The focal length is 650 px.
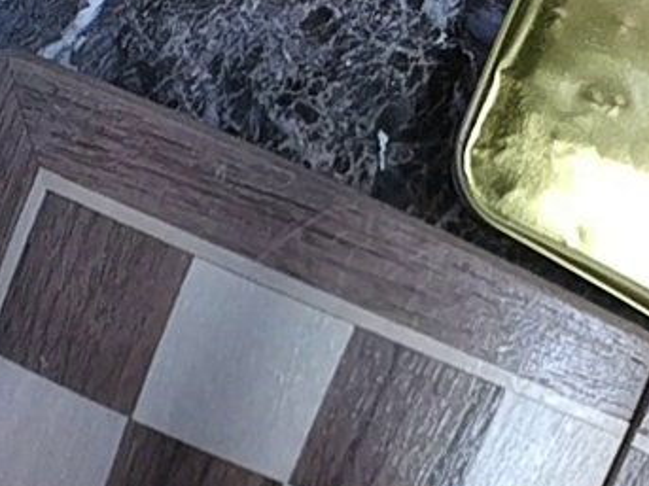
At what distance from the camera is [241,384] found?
0.354 feet

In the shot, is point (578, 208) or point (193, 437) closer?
point (193, 437)

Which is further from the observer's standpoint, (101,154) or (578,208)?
(578,208)

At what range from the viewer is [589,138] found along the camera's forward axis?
5.47 inches

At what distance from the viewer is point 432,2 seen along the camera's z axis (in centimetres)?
14.4

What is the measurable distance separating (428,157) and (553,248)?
3.4 cm

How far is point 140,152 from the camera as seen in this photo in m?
0.109

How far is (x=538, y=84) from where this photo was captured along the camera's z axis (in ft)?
0.460

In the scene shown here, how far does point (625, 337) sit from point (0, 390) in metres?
0.116

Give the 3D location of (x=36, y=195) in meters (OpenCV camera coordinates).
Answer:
(-0.051, -0.009, 0.108)

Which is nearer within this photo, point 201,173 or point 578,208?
point 201,173

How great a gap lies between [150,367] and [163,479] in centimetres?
2.0

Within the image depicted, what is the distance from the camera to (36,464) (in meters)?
0.106

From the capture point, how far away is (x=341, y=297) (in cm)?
10.9

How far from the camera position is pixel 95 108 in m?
0.110

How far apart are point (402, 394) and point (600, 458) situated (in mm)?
41

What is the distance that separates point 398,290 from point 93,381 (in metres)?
0.055

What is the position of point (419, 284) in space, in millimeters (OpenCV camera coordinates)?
(16, 7, 110)

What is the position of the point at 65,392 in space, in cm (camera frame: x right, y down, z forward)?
(-4.6, 2.5, 10.7)

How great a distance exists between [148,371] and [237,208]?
0.032m

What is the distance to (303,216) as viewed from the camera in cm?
11.0
